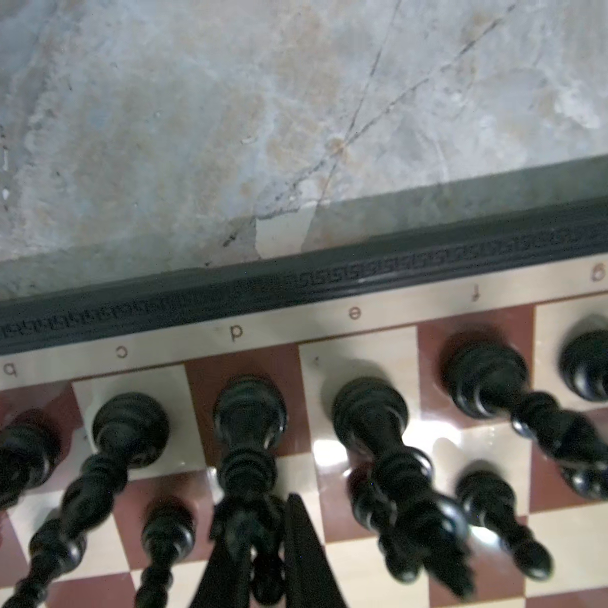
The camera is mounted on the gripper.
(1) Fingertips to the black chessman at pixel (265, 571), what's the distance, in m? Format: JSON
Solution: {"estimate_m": 0.027}
